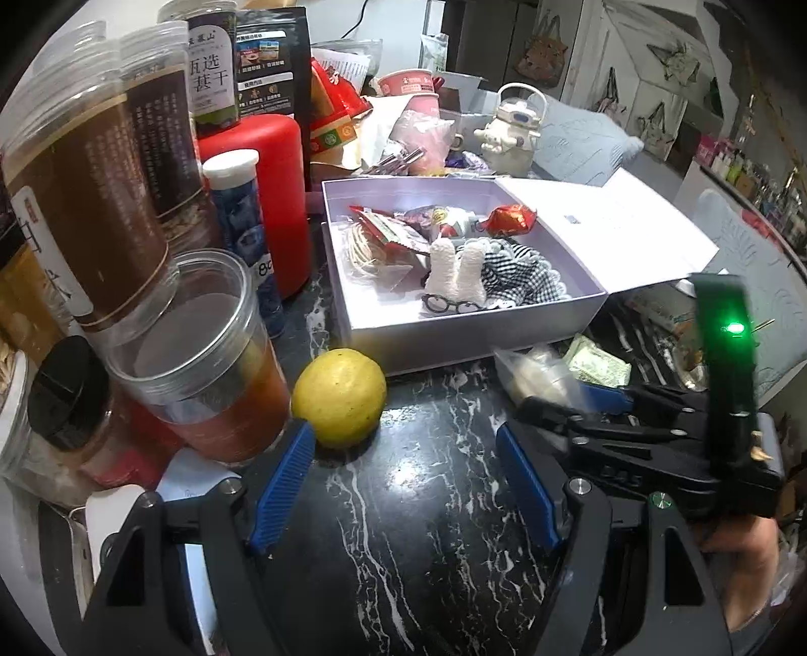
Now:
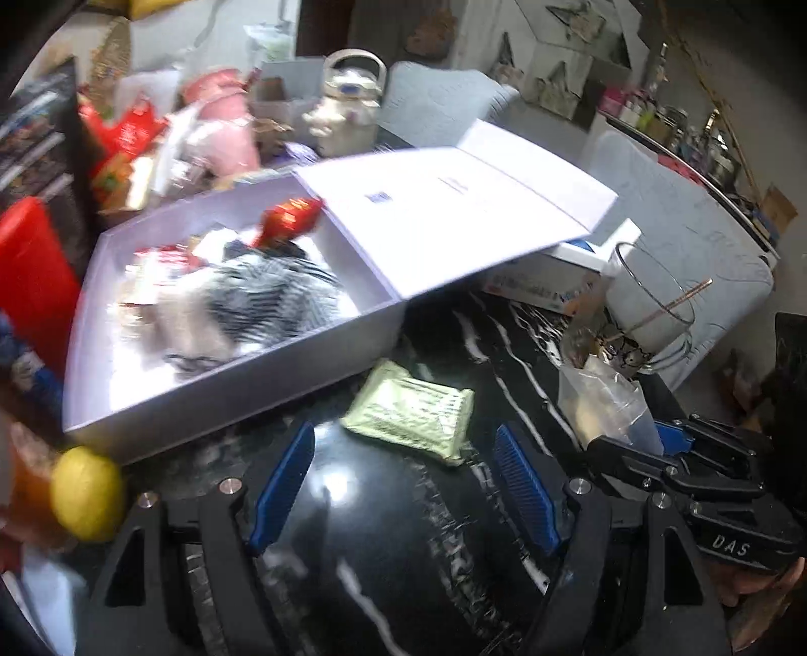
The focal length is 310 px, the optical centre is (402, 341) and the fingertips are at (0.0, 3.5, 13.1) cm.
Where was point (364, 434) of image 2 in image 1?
[579, 380]
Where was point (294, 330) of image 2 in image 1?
[533, 298]
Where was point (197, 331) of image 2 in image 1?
[468, 281]
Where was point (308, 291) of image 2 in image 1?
[548, 273]
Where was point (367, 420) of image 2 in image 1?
[576, 370]
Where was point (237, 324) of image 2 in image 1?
[497, 284]
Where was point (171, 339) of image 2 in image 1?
[436, 282]
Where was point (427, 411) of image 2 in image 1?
[609, 372]
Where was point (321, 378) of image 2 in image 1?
[545, 337]
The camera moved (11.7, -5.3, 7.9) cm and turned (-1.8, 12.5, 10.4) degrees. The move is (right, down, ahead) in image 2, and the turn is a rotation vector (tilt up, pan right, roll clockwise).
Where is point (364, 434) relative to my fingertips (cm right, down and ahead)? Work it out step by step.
Match in image 1: (579, 380)
Lens distortion: too large to triangulate
Estimated depth ≈ 18.0 cm
Right of the camera ≈ -2.2 cm
Down from the camera ≈ 5.6 cm
Offset = (right, down, depth) − fingertips = (-2.2, 5.6, 18.0) − (0.0, 3.5, 13.1) = (-2.2, 2.1, 4.9) cm
Between the fingers? no
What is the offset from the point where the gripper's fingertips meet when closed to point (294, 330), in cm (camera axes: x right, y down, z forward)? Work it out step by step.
Match in image 1: (533, 298)
Lens distortion: too large to triangulate
Estimated depth ≈ 19.0 cm
Right of the camera ≈ -6.9 cm
Down from the camera ≈ -0.7 cm
Offset = (right, down, depth) − fingertips = (-6.9, -0.7, 19.0) − (0.0, 3.5, 13.1) = (-6.9, -4.2, 5.9) cm
Between the fingers? no
